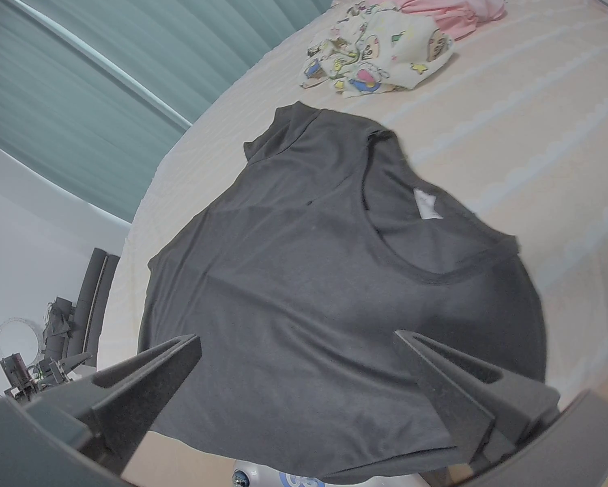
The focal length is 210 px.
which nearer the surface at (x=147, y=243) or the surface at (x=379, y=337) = the surface at (x=379, y=337)
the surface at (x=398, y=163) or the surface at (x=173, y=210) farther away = the surface at (x=173, y=210)
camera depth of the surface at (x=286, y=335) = 8 inches
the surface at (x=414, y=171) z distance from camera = 8 inches
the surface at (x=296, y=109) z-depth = 13 inches
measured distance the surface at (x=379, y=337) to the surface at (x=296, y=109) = 14 inches
